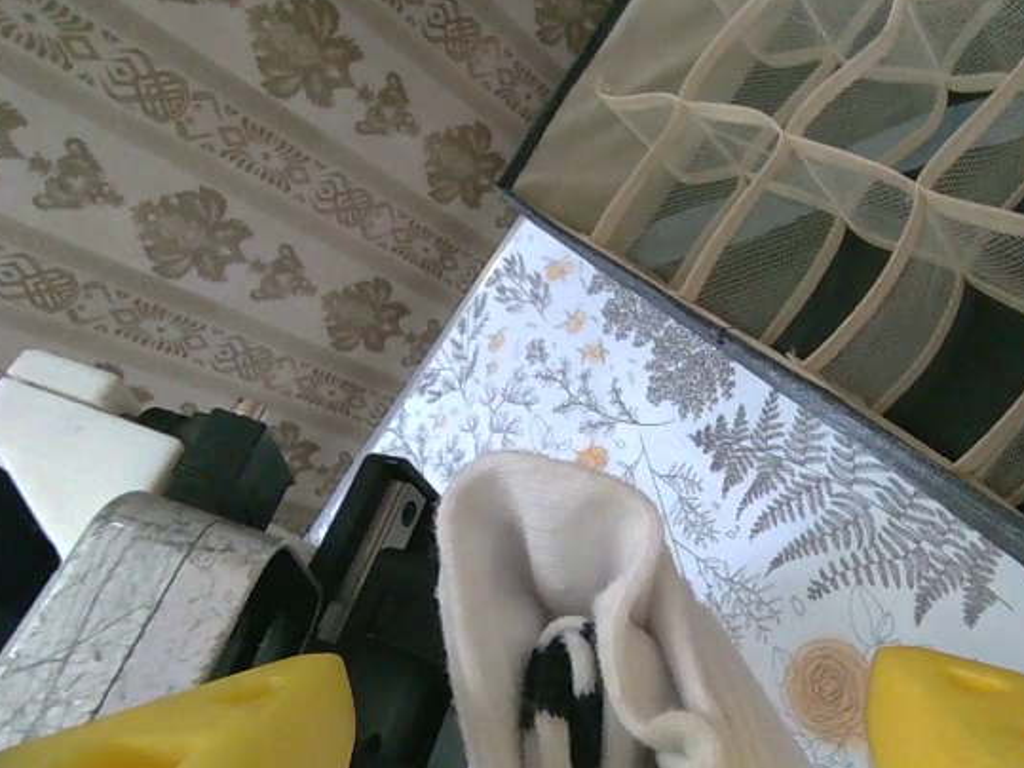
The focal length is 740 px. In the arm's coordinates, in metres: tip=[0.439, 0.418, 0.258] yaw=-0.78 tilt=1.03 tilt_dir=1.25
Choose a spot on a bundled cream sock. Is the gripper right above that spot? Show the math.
Bundled cream sock: pixel (633, 613)
Spot straight below the gripper: (997, 719)
Offset right in the picture ≈ 0.002 m
Offset up in the picture ≈ 0.009 m
Picture right, in the arm's axes = (cos(yaw), sin(yaw)) = (cos(-0.78), sin(-0.78)) = (0.711, -0.703)
Picture up, in the arm's axes = (-sin(yaw), cos(yaw)) = (0.703, 0.711)
Move = offset right × picture right + offset up × picture up = 0.002 × (0.711, -0.703) + 0.009 × (0.703, 0.711) = (0.008, 0.005) m
Goal = tip + move = (0.439, 0.418) + (0.008, 0.005) = (0.447, 0.423) m
Length of the move = √(0.008² + 0.005²) = 0.009 m
Lined up (within 0.02 m)? 0.009 < 0.02, so yes
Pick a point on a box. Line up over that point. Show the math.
Box: pixel (823, 356)
Spot straight below the gripper: (997, 719)
Offset right in the picture ≈ -0.014 m
Offset up in the picture ≈ 0.115 m
Picture right, in the arm's axes = (cos(yaw), sin(yaw)) = (cos(-0.78), sin(-0.78)) = (0.711, -0.703)
Picture up, in the arm's axes = (-sin(yaw), cos(yaw)) = (0.703, 0.711)
Move = offset right × picture right + offset up × picture up = -0.014 × (0.711, -0.703) + 0.115 × (0.703, 0.711) = (0.071, 0.092) m
Goal = tip + move = (0.439, 0.418) + (0.071, 0.092) = (0.510, 0.510) m
Length of the move = √(0.071² + 0.092²) = 0.116 m
Already lined up (within 0.02 m)? 0.116 ≥ 0.02, so no
